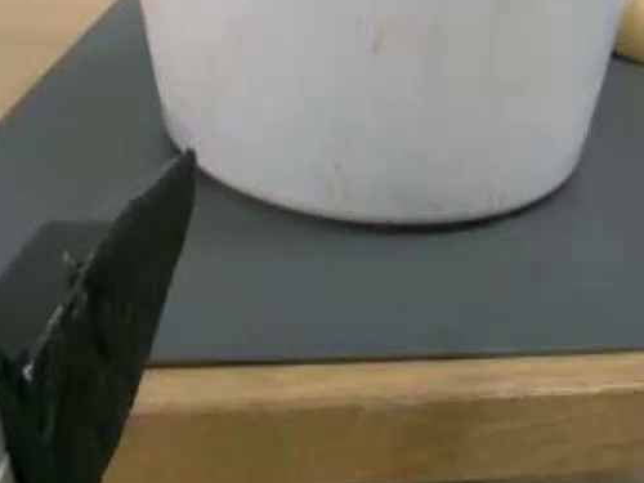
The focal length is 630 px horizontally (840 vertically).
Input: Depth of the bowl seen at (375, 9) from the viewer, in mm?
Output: Approx. 186 mm.
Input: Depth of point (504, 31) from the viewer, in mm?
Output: Approx. 194 mm.
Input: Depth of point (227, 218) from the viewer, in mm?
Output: Approx. 230 mm.
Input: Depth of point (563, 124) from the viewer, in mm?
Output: Approx. 227 mm.
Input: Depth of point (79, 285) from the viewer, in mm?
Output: Approx. 93 mm.
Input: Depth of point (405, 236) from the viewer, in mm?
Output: Approx. 225 mm.
